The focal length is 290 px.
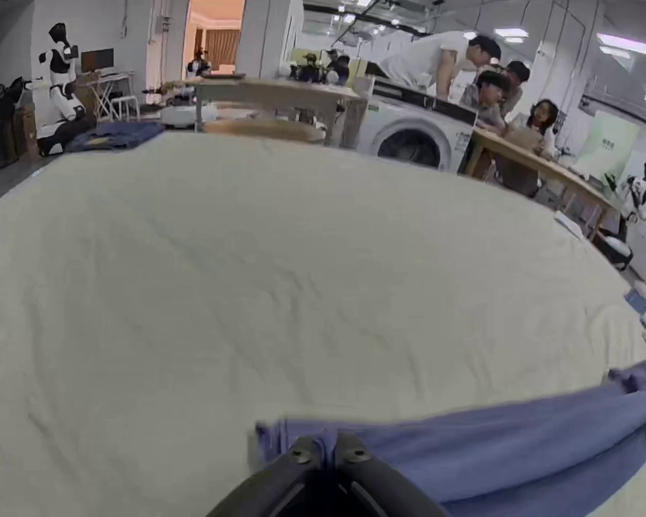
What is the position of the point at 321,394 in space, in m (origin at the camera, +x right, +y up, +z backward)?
(-0.001, -0.113, -0.228)

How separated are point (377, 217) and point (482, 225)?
30.0 centimetres

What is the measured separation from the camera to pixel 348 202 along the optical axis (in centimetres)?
56.2

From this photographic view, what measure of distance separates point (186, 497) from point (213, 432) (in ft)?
0.178

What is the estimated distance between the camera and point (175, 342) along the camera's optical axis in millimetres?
240

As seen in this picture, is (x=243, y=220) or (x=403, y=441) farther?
(x=243, y=220)

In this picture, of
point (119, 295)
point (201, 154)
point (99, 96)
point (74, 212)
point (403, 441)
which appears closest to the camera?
point (403, 441)

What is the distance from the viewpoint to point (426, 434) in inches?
7.09

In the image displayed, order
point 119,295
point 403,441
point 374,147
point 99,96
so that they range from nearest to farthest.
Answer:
point 403,441 < point 119,295 < point 374,147 < point 99,96

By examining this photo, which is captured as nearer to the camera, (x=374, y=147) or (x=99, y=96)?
(x=374, y=147)

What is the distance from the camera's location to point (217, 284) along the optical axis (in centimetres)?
31.3

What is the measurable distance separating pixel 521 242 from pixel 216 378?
2.344 feet

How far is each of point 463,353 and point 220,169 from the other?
1.876ft

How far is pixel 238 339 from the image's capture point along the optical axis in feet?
0.846

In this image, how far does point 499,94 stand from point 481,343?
2343 mm

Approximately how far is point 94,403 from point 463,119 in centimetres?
169.6

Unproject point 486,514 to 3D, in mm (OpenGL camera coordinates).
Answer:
(117, -171, -129)

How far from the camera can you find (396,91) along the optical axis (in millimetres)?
1255

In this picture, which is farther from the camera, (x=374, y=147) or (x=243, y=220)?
(x=374, y=147)

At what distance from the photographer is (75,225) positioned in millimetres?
359

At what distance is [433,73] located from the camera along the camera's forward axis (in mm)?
1603

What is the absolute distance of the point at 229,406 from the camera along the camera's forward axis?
203mm

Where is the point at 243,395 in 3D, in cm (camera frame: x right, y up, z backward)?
(-6.5, -10.9, -21.4)
